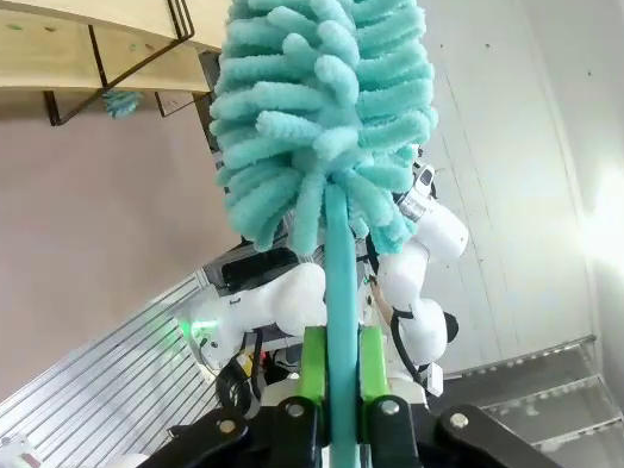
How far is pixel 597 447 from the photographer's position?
2332 millimetres

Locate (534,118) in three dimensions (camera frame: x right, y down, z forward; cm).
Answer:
(183.9, -97.6, 318.8)

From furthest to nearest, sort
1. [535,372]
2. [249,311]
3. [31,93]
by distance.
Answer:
1. [535,372]
2. [249,311]
3. [31,93]

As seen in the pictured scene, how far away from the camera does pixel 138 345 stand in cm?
99.9

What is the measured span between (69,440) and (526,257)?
145.65 inches

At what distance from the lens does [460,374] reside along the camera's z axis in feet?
12.782

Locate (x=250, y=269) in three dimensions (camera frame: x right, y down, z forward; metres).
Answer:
(-0.378, 0.218, 2.633)

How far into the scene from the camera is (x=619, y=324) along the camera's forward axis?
2.756 meters

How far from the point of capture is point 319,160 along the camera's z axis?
0.120 m

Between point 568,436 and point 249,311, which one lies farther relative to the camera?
point 568,436

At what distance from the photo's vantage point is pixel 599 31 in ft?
5.973

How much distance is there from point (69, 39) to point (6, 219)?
1.072 feet

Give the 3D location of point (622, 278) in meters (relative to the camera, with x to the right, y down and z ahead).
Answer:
(2.235, 0.312, 2.547)

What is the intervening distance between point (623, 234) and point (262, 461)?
3.065 meters

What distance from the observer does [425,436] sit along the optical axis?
0.094m

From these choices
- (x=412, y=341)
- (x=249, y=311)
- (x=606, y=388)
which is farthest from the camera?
(x=606, y=388)

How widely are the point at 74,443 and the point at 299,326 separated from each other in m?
0.609

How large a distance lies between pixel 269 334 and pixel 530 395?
9.907 ft

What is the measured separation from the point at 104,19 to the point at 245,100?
0.484 m

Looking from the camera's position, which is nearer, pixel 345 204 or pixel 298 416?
pixel 298 416

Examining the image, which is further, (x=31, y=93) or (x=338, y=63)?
(x=31, y=93)

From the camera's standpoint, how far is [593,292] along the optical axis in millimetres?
3368

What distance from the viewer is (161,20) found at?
1.929ft
